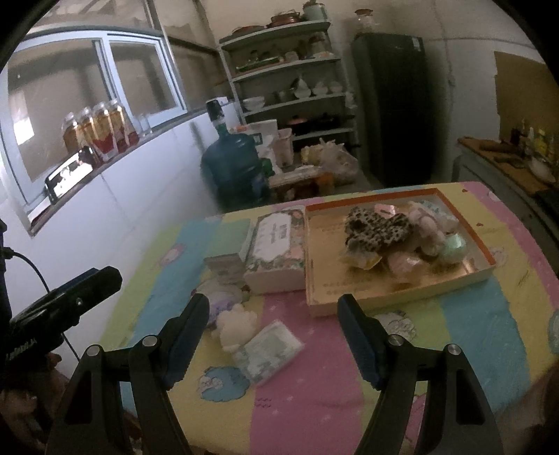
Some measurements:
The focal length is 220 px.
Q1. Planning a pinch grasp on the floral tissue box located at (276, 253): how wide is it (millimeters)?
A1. 81mm.

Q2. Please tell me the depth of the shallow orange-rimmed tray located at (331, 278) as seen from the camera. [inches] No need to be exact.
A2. 12in.

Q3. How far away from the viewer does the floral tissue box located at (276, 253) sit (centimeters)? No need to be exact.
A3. 30cm.

